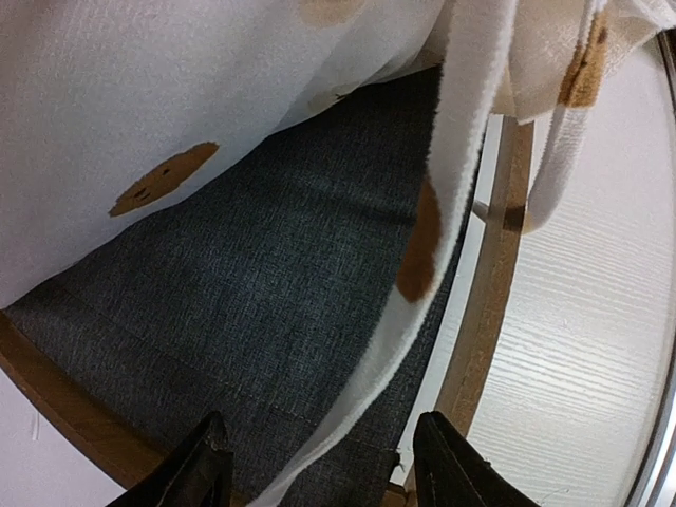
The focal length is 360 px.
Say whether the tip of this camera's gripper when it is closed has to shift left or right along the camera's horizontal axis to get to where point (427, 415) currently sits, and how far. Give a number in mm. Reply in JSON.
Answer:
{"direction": "right", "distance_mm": 27}

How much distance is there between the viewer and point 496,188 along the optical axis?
16.6cm

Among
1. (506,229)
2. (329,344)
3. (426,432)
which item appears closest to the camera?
(426,432)

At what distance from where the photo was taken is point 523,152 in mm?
150

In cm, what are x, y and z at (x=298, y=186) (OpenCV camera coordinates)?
(-1.6, -3.4, 19.9)

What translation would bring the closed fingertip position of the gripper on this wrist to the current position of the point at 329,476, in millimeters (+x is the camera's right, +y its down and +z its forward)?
(1, 54, 51)

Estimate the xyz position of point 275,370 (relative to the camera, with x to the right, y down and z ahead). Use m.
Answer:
(-0.026, 0.061, 0.170)

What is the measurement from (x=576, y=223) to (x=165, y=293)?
28.6cm

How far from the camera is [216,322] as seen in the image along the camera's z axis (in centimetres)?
18.4

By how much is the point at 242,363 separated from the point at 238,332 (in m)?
0.02

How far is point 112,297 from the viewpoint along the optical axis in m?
0.20

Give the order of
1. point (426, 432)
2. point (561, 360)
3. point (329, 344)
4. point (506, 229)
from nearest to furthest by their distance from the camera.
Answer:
point (426, 432), point (506, 229), point (329, 344), point (561, 360)

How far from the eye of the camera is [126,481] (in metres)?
0.13

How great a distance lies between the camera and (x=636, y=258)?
207 millimetres

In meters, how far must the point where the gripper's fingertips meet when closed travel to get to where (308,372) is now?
0.07

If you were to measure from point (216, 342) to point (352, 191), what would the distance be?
4.32 inches

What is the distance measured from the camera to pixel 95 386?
175 millimetres

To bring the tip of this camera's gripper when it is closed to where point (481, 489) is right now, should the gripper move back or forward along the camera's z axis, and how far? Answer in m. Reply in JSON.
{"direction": "back", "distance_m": 0.038}

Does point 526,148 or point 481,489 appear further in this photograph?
point 526,148

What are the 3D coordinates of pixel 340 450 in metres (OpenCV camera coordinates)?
(0.006, 0.094, 0.149)

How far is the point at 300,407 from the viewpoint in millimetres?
162

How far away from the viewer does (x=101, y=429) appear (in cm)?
15.2

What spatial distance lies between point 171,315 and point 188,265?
1.20 inches

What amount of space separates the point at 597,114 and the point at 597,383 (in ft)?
0.75

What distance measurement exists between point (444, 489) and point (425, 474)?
19 mm

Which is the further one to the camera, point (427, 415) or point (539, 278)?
point (539, 278)

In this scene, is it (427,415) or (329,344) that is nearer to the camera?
(427,415)
